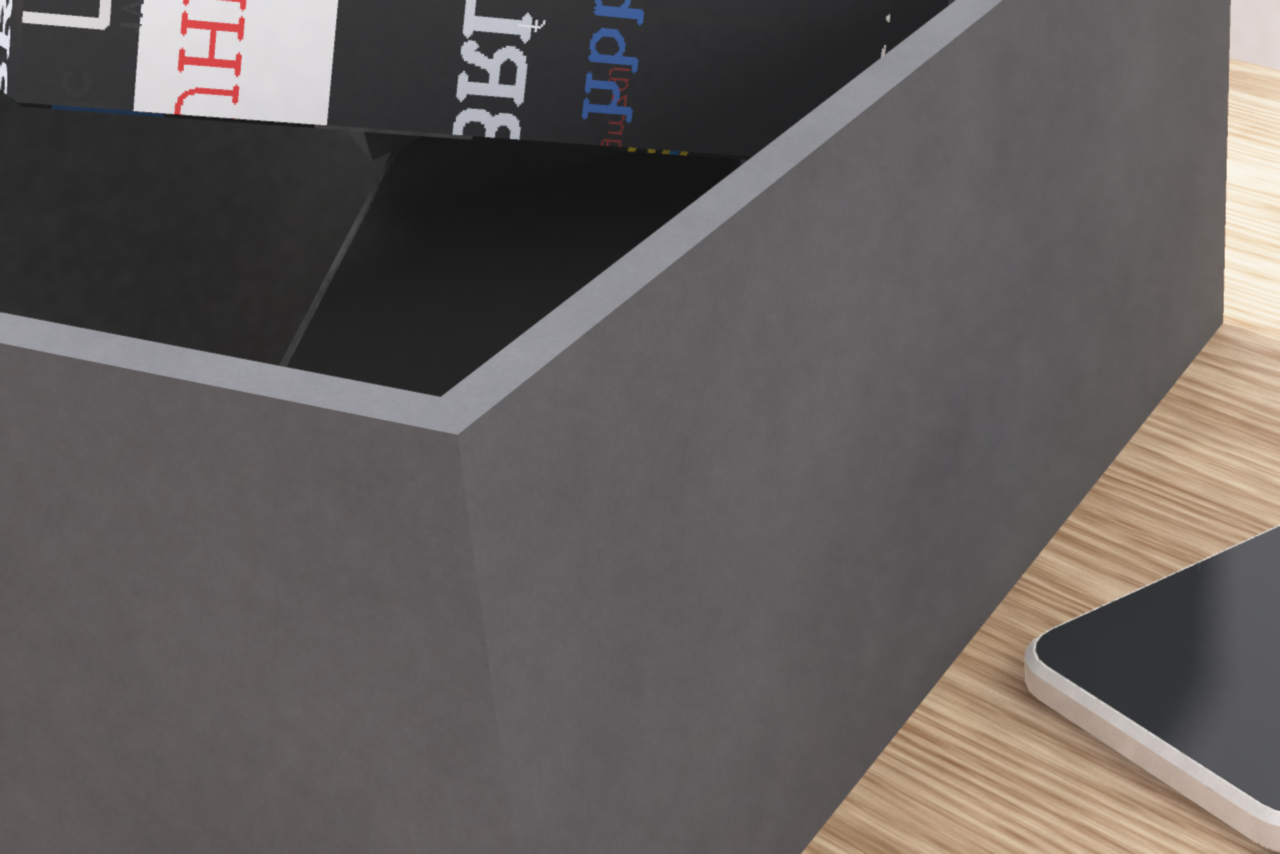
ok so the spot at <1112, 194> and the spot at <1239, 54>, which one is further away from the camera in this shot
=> The spot at <1239, 54> is more distant.
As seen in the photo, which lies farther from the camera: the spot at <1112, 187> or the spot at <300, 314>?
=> The spot at <300, 314>.
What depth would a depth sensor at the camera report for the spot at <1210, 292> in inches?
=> The camera is 22.7 in from the spot at <1210, 292>.
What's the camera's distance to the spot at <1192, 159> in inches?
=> The spot at <1192, 159> sits about 21.5 in away.
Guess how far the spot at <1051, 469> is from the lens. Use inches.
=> About 19.7 in from the camera.
